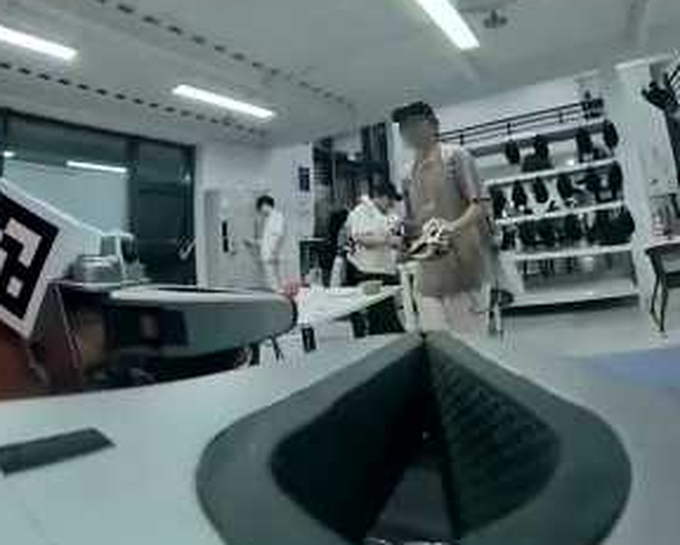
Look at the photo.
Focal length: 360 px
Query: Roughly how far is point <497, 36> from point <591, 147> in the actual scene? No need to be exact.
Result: 5 feet.
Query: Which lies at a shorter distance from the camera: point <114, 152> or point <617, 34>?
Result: Point <617, 34>.
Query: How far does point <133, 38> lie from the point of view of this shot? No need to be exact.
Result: 8 feet.
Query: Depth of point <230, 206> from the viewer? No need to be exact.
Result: 17 feet.
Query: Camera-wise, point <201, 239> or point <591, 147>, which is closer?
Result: Point <591, 147>.
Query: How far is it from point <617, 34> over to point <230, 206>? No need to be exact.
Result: 18 feet.
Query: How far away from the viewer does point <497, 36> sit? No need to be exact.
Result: 9 feet.
